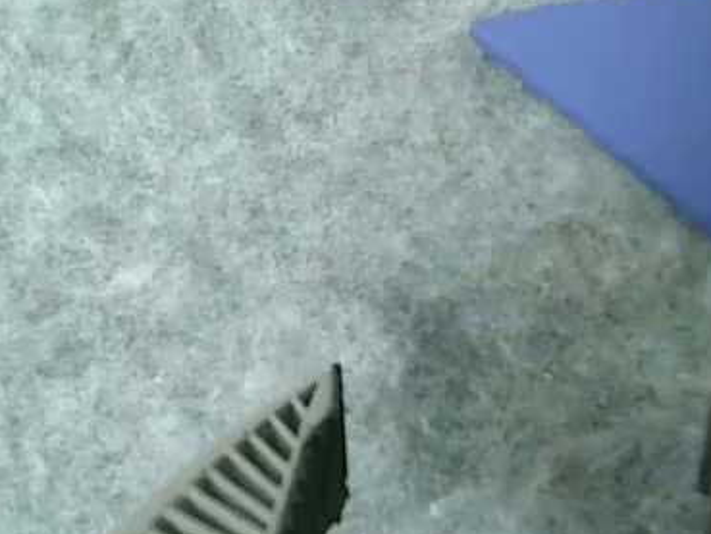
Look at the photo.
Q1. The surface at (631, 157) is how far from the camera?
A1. 13.2 cm, roughly.

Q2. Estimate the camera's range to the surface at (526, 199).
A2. Its depth is about 14.1 cm.

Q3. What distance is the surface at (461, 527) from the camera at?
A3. It's roughly 13.7 cm from the lens.

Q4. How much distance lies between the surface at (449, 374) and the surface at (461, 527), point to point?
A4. ~2.4 cm

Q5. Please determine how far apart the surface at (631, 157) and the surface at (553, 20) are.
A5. I'd say 2.6 cm.

